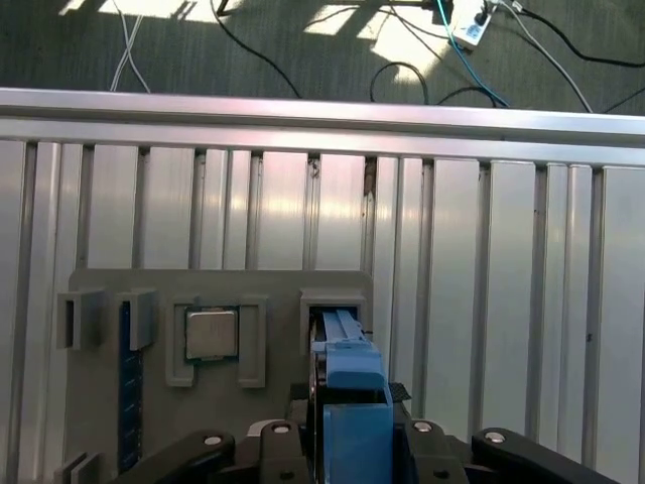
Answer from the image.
**Tell me the width of the small square silver chip at (212, 328) in the real world.
A. 17.2 cm
B. 3.3 cm
C. 9.9 cm
D. 5.7 cm**
B

